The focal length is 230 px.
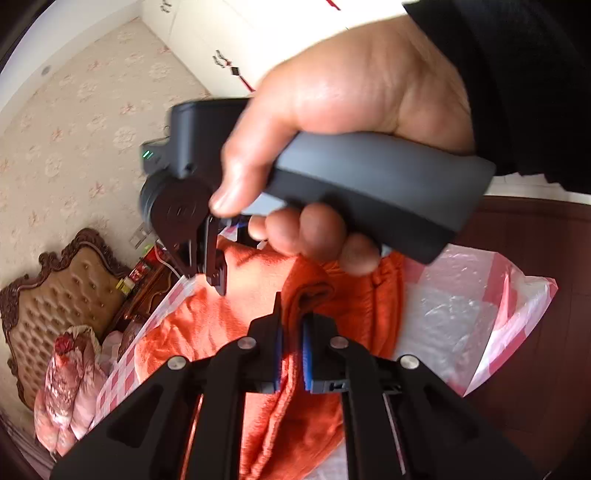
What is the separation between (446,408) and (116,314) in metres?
1.723

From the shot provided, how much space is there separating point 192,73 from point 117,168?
95.8 cm

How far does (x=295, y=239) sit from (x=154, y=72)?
2055 millimetres

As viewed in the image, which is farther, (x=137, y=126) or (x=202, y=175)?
(x=137, y=126)

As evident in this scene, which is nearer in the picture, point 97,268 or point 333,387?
point 333,387

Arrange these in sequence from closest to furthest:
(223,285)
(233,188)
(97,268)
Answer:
(233,188)
(223,285)
(97,268)

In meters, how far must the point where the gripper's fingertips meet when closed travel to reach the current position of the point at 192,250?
0.080

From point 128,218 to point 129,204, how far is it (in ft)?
0.322

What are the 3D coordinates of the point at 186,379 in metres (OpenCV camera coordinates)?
(-0.036, 0.045, 0.061)

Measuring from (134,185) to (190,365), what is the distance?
5.432ft

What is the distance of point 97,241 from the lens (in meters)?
1.101

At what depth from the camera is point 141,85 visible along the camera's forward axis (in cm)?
114.4

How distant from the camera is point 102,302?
1.107 meters

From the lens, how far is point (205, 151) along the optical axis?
91 millimetres

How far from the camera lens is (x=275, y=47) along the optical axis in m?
0.870

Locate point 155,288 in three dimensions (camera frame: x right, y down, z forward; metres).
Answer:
(-0.708, 0.225, 1.007)

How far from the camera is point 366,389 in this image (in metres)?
0.056

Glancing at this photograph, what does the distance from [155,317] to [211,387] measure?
511mm

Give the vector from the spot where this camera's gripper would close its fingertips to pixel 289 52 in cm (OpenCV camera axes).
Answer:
(-2.6, -100.3, 73.3)

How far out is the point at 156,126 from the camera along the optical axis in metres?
1.282

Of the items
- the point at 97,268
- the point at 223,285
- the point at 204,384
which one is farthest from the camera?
the point at 97,268

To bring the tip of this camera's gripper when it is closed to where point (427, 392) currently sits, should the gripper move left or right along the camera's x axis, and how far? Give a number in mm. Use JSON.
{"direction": "right", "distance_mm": 44}

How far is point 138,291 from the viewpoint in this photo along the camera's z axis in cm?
104.1

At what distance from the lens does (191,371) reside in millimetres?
67

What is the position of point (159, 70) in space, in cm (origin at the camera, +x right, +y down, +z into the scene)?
(-107.4, -138.5, 119.4)

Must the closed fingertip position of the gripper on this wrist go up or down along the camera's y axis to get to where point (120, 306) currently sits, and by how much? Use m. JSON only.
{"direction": "down", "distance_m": 0.378}
